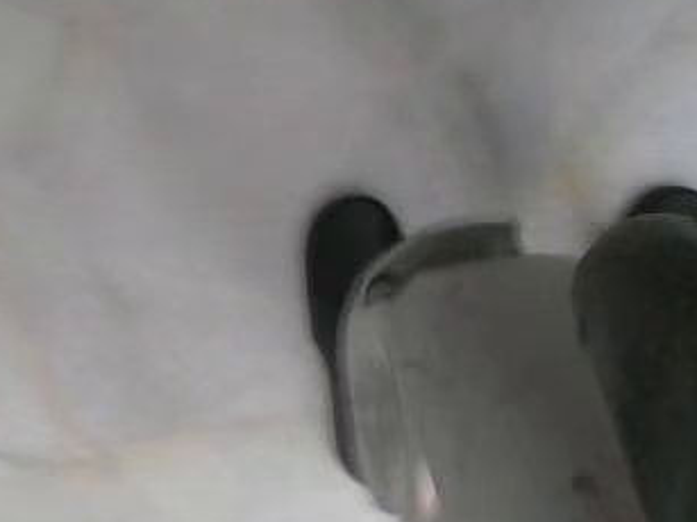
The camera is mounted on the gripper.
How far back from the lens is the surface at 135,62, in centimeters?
57.3 centimeters
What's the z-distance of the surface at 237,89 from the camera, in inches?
22.9 inches
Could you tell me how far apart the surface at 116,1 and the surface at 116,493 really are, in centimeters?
33.0 centimeters
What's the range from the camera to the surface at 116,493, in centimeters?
62.3 centimeters
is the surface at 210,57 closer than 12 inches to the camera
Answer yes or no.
no
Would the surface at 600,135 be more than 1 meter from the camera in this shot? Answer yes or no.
no
